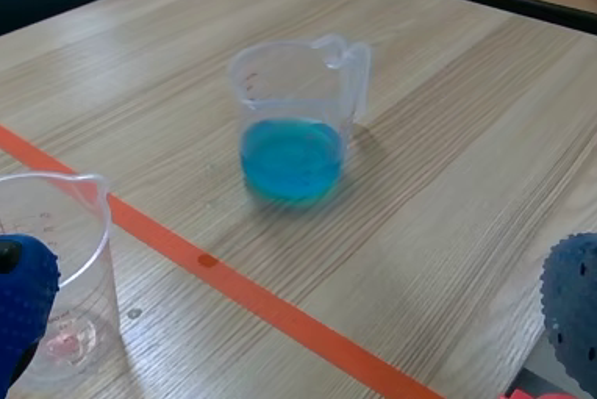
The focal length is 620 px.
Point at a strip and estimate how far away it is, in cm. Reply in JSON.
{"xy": [280, 313], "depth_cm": 36.3}
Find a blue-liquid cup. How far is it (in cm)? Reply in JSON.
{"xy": [294, 118], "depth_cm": 39.8}
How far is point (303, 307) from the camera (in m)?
0.367
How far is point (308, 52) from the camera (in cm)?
44.5
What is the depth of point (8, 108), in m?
0.544
